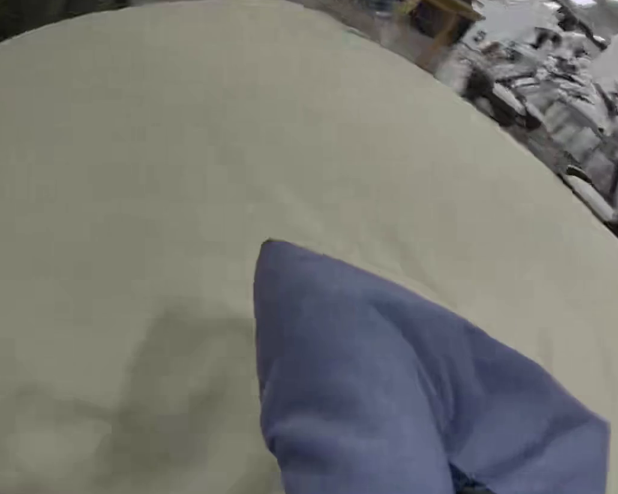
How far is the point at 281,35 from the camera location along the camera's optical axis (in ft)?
1.984

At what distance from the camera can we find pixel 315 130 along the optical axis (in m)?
0.348

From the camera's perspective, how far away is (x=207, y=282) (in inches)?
7.19

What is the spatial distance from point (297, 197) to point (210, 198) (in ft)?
0.210

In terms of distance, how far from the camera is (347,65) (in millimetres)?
607

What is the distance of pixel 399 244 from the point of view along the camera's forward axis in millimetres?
261

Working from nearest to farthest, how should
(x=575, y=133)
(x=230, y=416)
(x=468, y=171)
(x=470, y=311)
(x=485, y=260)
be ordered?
(x=230, y=416), (x=470, y=311), (x=485, y=260), (x=468, y=171), (x=575, y=133)

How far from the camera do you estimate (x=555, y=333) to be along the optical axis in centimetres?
26.6

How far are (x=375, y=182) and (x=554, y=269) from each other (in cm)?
27.6

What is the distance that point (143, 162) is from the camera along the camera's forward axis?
0.765 ft

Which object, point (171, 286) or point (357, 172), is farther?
point (357, 172)

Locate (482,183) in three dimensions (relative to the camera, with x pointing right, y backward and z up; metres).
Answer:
(0.245, -0.454, 0.103)

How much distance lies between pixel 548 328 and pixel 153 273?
33.2cm

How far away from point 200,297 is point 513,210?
0.446m

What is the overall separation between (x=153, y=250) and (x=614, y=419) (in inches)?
16.64

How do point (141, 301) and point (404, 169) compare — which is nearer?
point (141, 301)

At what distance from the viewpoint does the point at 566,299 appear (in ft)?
1.072

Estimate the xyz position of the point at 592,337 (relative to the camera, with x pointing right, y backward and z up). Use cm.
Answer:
(33.3, -29.6, -9.5)

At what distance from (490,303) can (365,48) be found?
2.541 feet

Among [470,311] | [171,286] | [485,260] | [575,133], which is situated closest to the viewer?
[171,286]

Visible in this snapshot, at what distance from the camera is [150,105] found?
28.8cm

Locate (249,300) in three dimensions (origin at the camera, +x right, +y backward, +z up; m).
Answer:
(-0.032, -0.183, -0.028)
